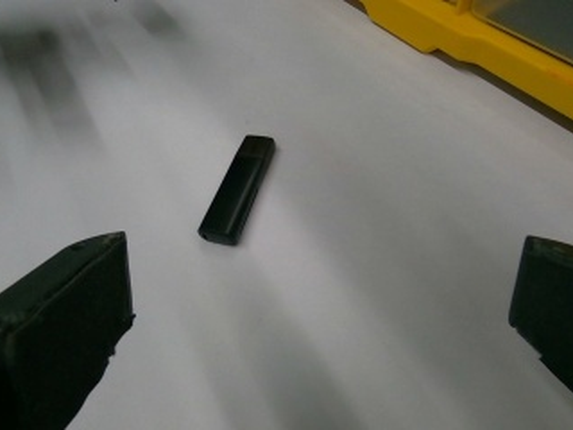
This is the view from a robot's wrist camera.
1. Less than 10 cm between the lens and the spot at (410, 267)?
No.
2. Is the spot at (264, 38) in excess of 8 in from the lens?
Yes.
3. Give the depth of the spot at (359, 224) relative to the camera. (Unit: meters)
Its depth is about 0.172 m.
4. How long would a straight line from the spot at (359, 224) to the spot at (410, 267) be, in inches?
Somewhere around 1.1 in.
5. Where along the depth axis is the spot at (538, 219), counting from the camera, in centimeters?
Close to 16.3 cm.
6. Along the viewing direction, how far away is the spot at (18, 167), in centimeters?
The camera is 22.4 cm from the spot at (18, 167).
